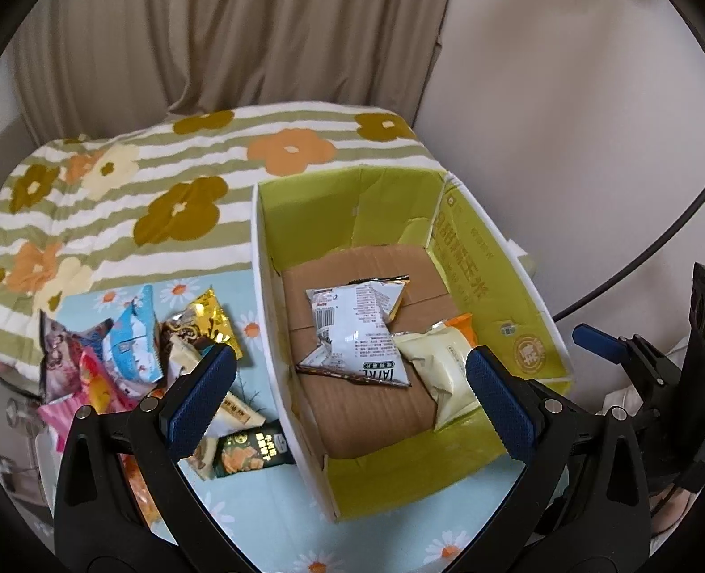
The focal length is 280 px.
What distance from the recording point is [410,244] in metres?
0.382

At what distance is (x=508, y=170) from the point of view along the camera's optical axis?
0.746 metres

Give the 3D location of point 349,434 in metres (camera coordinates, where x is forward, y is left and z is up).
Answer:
(0.253, 0.003, -0.152)

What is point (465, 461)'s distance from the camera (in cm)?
17.8

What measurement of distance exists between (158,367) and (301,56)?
125.2 cm

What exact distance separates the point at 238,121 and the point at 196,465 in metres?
1.082

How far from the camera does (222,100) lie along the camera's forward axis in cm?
90.2

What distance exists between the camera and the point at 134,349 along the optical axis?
0.192m

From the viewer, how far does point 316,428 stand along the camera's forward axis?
0.252 metres

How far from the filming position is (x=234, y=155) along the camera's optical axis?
2.499 ft

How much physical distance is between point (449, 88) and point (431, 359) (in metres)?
1.134

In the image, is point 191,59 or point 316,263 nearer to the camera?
point 316,263

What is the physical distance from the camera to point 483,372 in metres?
0.094

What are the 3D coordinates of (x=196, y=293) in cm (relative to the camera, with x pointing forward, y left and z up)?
(32.8, 20.8, -1.2)

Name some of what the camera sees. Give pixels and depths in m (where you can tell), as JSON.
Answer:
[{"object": "light blue daisy cloth", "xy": [263, 522]}, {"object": "open green cardboard box", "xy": [500, 280], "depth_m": 0.260}, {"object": "striped flowered blanket", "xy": [129, 191], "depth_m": 0.622}]

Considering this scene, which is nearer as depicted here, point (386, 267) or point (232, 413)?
point (232, 413)

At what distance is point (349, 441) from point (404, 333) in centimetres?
13.5

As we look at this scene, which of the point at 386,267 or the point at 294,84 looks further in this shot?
the point at 294,84
